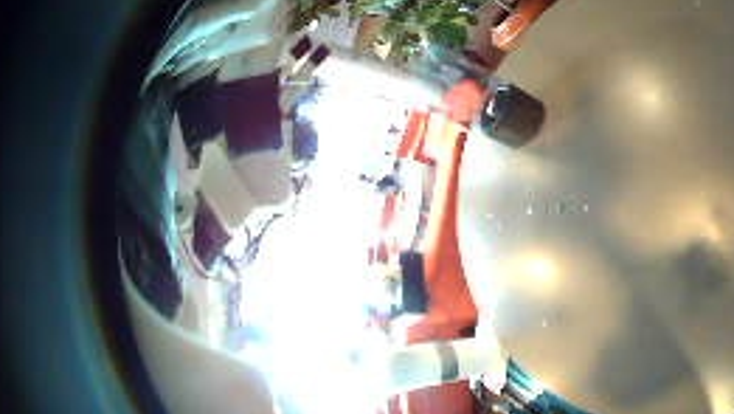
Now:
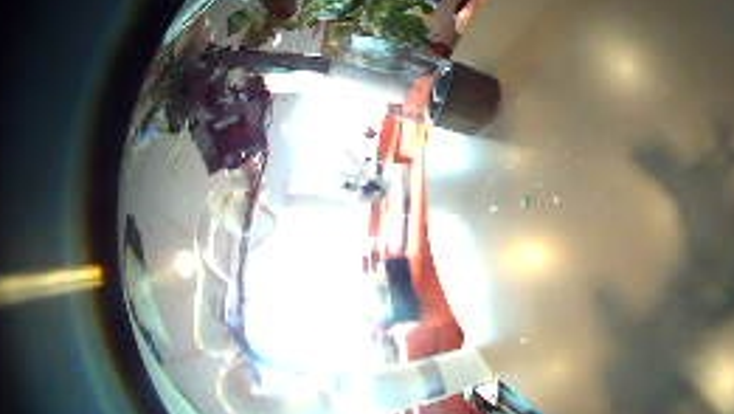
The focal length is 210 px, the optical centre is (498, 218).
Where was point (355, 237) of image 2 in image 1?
[365, 229]
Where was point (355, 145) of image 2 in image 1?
[380, 140]
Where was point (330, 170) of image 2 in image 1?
[351, 163]
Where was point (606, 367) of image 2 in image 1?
[615, 343]
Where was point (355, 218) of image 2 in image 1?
[366, 210]
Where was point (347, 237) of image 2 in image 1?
[355, 229]
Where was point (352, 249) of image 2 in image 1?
[358, 240]
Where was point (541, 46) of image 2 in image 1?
[584, 82]
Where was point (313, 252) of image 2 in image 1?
[321, 236]
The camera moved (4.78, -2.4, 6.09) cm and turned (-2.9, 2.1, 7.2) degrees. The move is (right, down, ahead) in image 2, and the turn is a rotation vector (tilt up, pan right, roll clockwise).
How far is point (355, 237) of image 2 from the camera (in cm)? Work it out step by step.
In image 1: (365, 229)
Lens distortion: too large to triangulate
Estimated depth ≈ 420.6 cm
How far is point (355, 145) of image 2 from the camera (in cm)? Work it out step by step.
In image 1: (380, 140)
Lens distortion: too large to triangulate
Estimated depth ≈ 412.4 cm
